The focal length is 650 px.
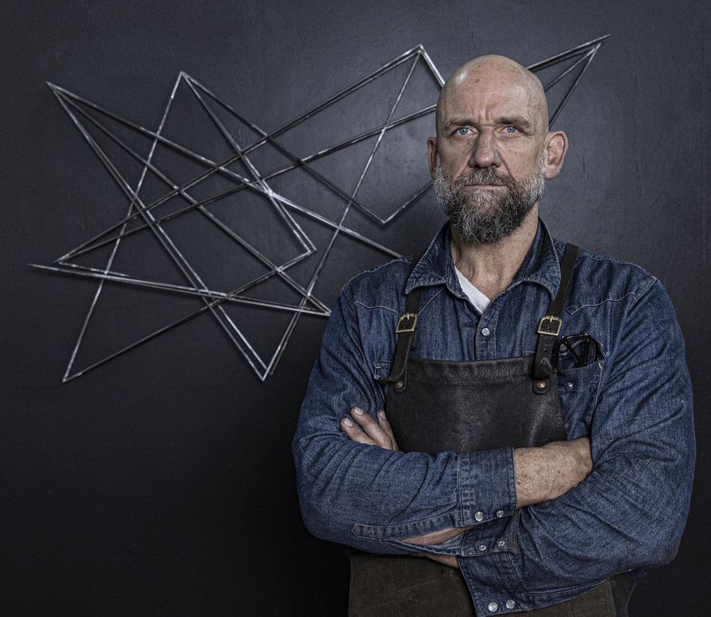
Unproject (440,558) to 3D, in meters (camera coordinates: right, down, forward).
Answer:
(0.15, 0.45, 1.16)

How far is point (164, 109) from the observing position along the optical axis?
1977 mm

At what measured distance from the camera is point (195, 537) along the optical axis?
201 centimetres

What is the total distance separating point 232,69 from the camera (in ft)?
6.47

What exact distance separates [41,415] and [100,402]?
0.19m

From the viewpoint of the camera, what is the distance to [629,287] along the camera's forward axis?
1233mm

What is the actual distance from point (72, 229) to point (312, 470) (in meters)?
1.25

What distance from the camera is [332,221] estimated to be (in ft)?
6.47

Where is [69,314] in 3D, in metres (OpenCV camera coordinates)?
(-0.89, 0.02, 2.00)

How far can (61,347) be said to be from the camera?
6.57 ft

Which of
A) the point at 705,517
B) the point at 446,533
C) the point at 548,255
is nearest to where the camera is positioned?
the point at 446,533

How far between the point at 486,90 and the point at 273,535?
144 cm

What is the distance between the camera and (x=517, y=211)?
1.34 metres

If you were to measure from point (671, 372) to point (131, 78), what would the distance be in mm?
1707

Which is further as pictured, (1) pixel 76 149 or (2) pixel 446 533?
(1) pixel 76 149

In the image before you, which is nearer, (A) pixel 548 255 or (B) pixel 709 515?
(A) pixel 548 255

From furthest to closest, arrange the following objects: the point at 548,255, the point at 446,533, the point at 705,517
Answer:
1. the point at 705,517
2. the point at 548,255
3. the point at 446,533

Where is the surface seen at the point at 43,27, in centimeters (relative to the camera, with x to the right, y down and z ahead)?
(-96, -87, 200)

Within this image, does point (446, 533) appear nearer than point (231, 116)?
Yes

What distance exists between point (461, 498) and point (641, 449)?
321 millimetres

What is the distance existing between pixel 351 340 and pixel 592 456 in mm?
521

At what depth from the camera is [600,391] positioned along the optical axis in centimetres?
118

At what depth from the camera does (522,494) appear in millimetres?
1104
